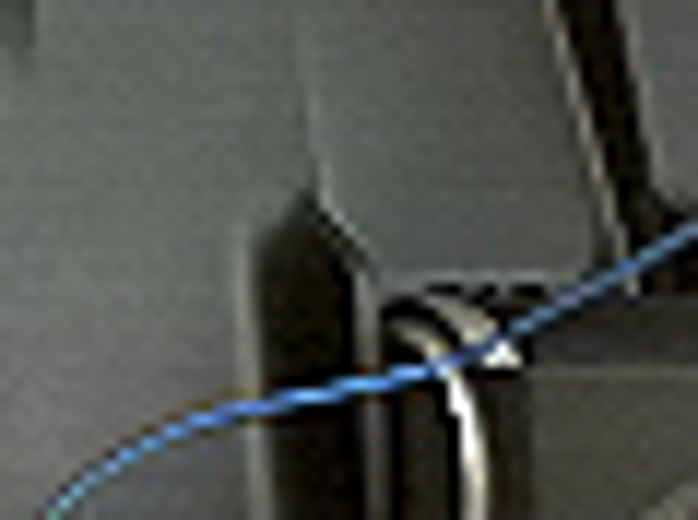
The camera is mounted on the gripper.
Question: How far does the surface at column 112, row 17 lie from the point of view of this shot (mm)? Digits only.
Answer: 465

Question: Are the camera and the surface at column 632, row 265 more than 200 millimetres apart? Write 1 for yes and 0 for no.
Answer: 1

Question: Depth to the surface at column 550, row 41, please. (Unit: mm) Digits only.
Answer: 618

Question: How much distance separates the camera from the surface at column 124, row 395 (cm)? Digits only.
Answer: 42.3

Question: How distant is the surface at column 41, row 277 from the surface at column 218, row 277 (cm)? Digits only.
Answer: 7.4

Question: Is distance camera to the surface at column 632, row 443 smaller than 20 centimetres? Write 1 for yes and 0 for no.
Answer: 0

